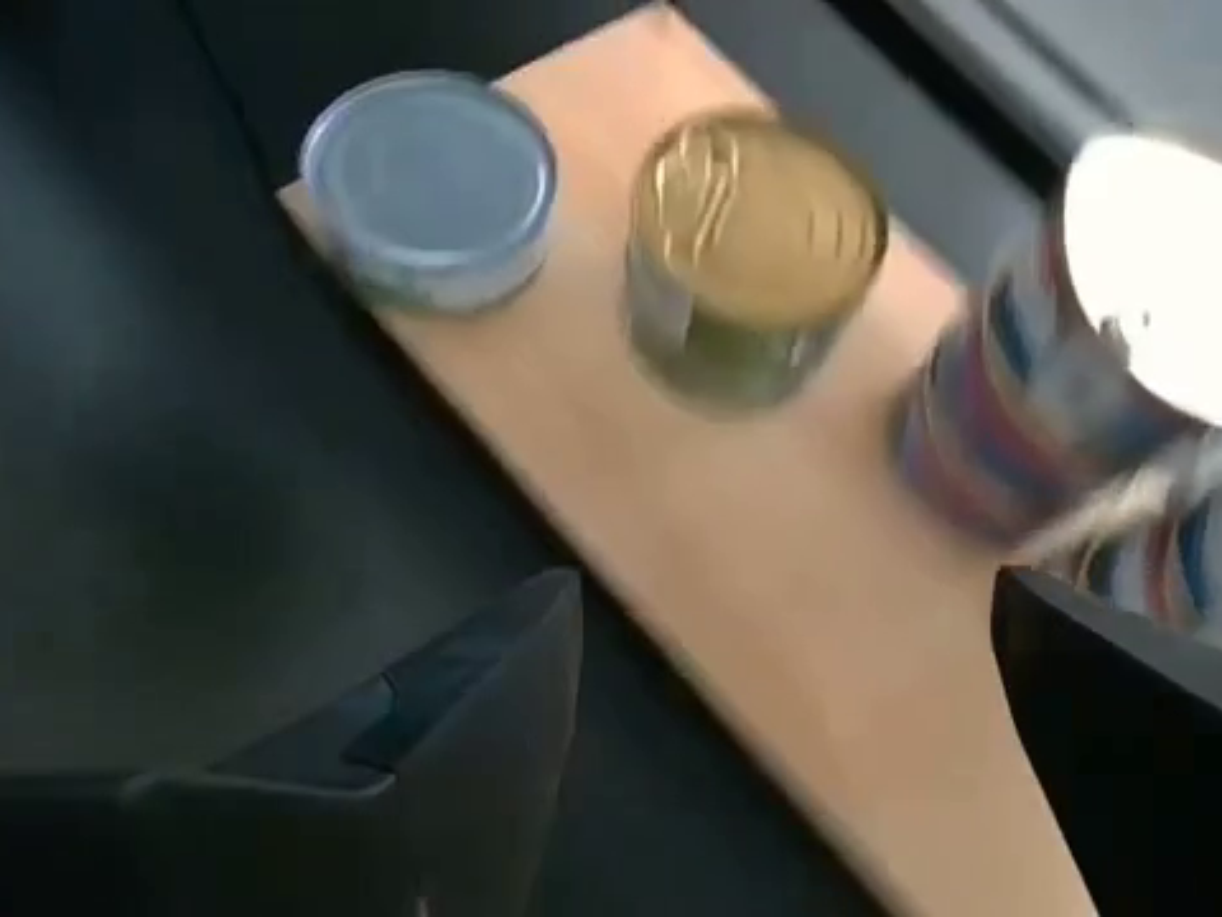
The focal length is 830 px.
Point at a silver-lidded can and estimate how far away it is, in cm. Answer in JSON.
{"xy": [426, 161], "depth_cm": 29.6}
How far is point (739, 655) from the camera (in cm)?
28.7
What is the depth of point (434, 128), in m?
0.302
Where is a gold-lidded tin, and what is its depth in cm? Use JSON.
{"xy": [759, 217], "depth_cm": 26.7}
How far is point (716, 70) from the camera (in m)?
0.399
